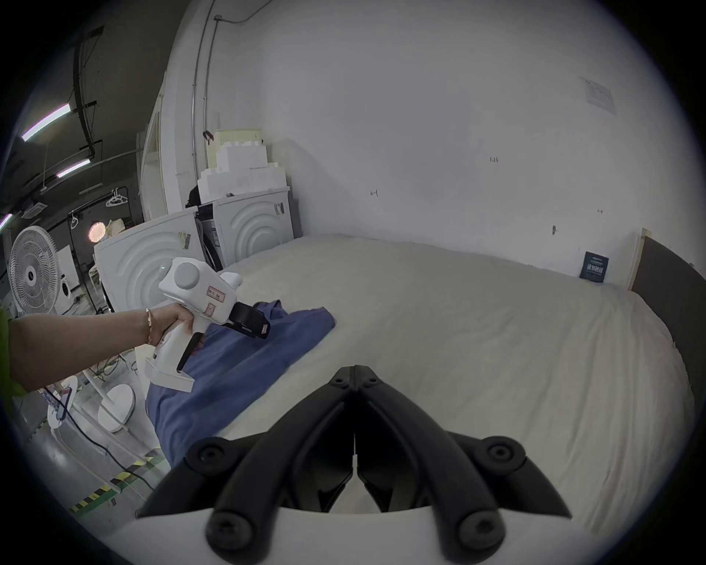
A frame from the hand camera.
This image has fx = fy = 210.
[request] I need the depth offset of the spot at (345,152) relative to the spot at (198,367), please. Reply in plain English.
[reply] Roughly 74.2 centimetres farther from the camera.
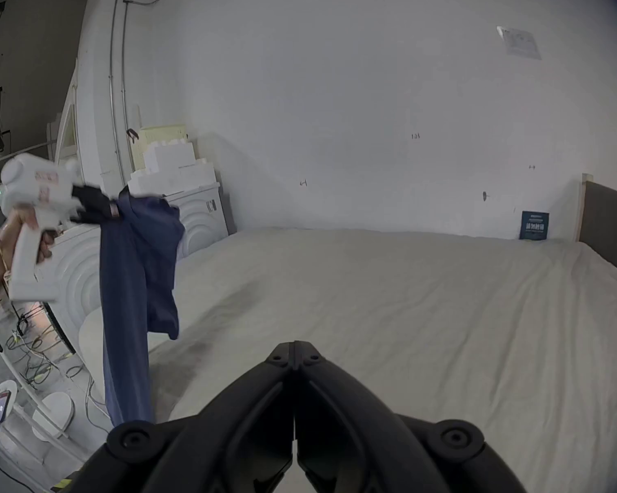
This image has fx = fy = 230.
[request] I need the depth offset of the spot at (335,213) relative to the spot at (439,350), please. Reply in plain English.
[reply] Roughly 91.1 centimetres farther from the camera.
